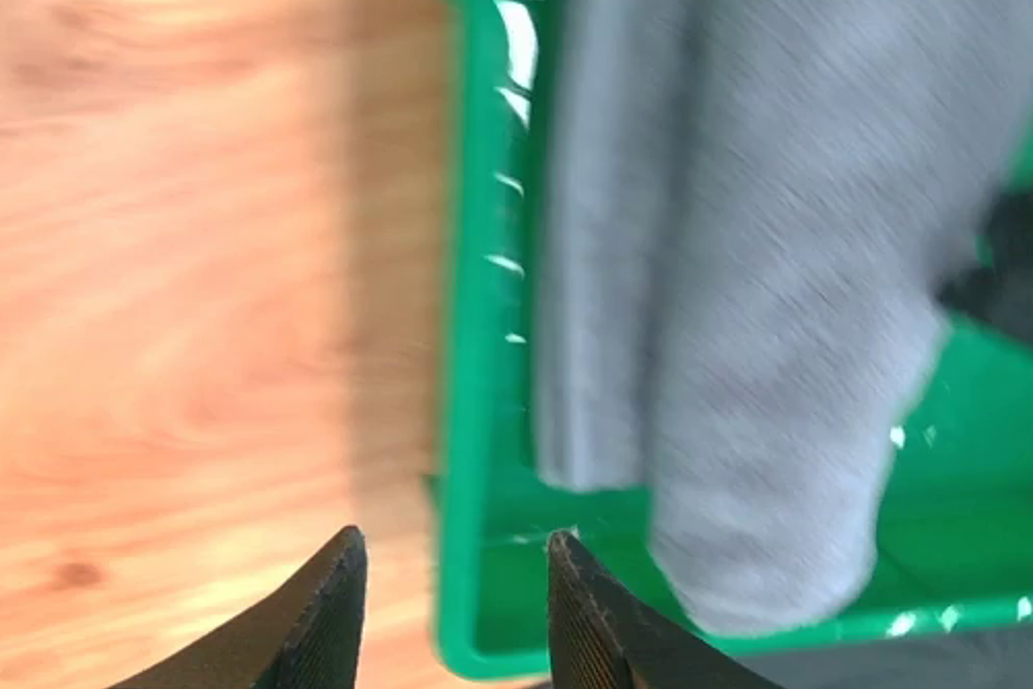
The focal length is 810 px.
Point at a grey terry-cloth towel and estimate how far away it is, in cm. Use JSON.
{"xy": [862, 73], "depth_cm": 17.1}
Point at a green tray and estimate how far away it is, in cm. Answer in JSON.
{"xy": [994, 506], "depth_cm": 34.8}
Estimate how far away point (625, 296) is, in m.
0.230
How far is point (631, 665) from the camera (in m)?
0.086
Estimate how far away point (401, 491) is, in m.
0.295
